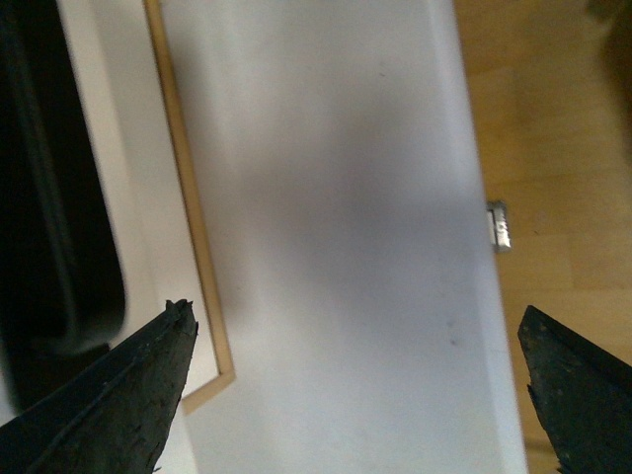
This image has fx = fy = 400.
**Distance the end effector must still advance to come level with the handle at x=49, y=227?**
0.6 cm

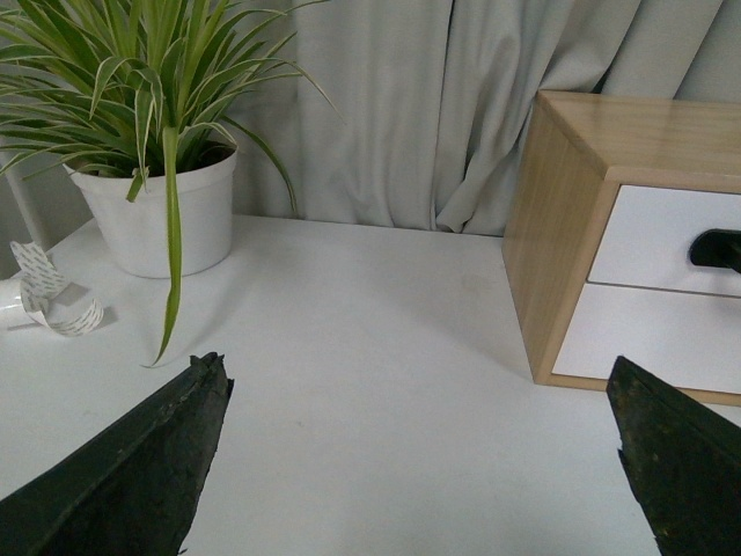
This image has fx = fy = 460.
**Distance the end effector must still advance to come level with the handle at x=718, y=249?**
20.8 cm

